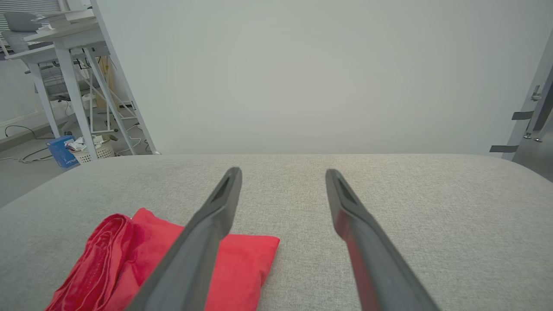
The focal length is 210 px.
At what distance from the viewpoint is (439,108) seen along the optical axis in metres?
0.54

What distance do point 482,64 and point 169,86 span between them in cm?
87.3

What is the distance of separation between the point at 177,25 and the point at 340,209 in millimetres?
727

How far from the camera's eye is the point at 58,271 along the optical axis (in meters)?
0.26

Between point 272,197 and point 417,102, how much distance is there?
0.47 m

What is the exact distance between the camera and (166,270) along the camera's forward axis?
2.37 inches

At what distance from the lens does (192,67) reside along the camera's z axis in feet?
2.17

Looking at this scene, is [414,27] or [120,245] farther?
[414,27]

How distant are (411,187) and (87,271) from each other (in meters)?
0.41

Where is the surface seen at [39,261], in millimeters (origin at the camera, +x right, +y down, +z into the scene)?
(-325, 149, 273)

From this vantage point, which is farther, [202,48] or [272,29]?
[202,48]

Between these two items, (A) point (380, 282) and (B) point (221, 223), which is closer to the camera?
(A) point (380, 282)

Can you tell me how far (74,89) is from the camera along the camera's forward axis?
103.0 centimetres

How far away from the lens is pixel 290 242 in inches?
10.08

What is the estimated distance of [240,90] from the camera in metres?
0.66

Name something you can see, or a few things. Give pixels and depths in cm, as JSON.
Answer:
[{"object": "garment", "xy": [142, 263], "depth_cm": 21.4}]

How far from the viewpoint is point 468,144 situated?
0.56 m

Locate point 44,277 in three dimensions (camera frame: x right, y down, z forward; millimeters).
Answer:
(-296, 158, 252)
